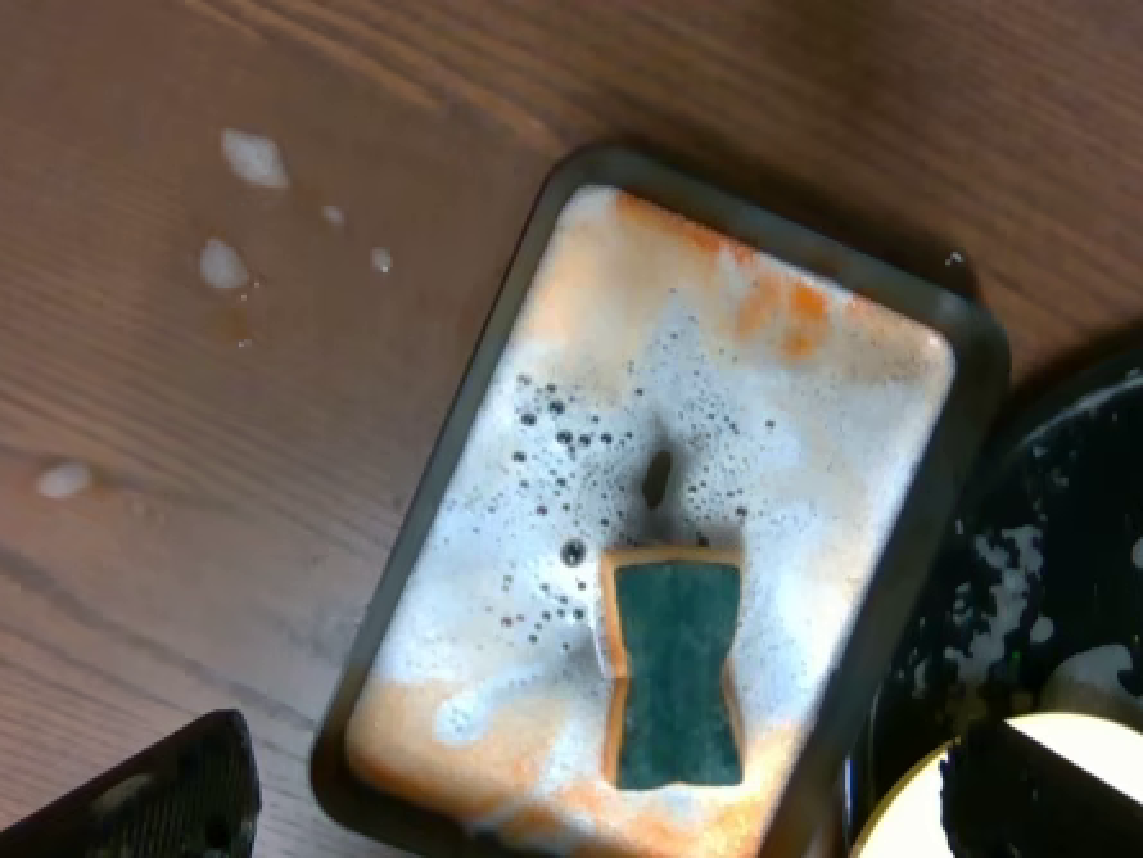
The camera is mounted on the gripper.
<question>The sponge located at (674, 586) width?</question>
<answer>The sponge located at (674, 586): about 4.3 cm.</answer>
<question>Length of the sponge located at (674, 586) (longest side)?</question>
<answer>Around 9.1 cm long.</answer>
